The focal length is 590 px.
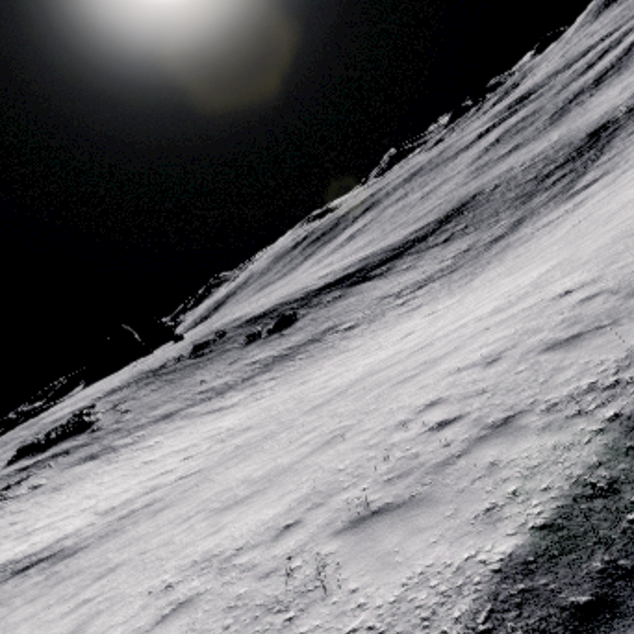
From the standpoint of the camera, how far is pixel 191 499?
1266 centimetres

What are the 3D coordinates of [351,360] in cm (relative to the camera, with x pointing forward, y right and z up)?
(2384, 151, -164)

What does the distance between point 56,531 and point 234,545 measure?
12.9m

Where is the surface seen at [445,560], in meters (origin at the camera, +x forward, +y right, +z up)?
(5.03, 1.10, -2.00)

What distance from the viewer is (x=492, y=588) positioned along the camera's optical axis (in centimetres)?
443

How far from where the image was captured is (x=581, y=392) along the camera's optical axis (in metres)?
6.70

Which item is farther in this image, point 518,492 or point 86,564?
point 86,564

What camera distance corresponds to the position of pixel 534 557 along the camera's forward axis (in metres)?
4.55

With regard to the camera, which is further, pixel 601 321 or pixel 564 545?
pixel 601 321

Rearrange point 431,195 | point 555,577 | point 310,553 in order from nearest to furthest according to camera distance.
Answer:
point 555,577 < point 310,553 < point 431,195

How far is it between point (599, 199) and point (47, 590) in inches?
996

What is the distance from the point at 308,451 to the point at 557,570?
21.8 ft

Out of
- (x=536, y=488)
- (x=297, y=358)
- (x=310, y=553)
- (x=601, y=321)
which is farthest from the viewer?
(x=297, y=358)

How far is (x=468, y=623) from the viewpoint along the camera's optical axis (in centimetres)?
425

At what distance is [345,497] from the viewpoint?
7433mm

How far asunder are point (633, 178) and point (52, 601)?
84.5ft

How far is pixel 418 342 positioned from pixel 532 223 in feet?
61.7

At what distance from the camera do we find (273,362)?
117 feet

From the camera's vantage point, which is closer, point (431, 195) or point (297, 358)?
point (297, 358)

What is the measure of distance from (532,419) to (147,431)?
2751 centimetres

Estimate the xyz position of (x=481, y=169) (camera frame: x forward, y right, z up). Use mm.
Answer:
(63951, 18741, 16765)

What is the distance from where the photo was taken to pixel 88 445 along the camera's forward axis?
3462cm

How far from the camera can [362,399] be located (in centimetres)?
1290
